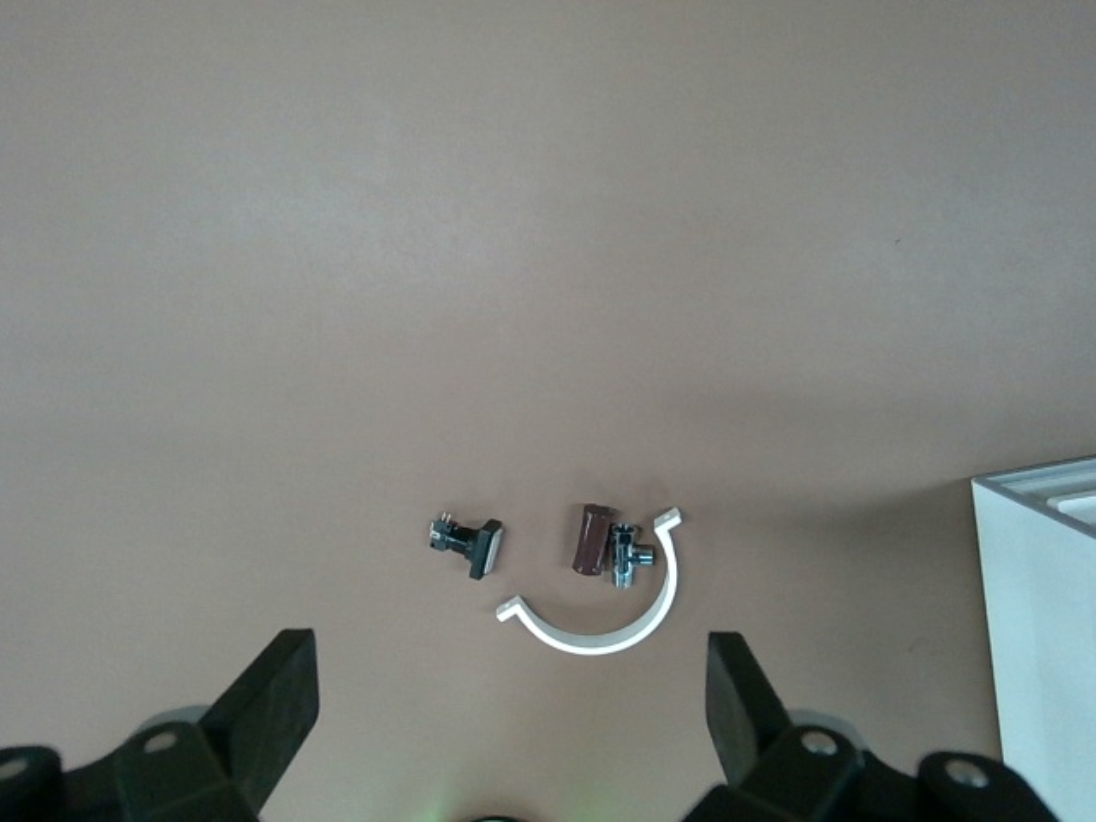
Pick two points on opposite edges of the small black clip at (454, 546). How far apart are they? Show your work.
Real size ~ 6.4 cm
Endpoints: (430, 543), (496, 551)
Size in the image = sqrt((496 - 430)**2 + (551 - 543)**2) = 66 px
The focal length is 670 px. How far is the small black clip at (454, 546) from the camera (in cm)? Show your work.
Distance = focal length * real size / size in the image = 670 * 6.4 / 66 = 65.0 cm
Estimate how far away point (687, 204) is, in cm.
57.6
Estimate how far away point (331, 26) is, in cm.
56.3
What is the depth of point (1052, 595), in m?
0.508
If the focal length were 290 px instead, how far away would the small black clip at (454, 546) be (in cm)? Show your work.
Distance = focal length * real size / size in the image = 290 * 6.4 / 66 = 28.1 cm
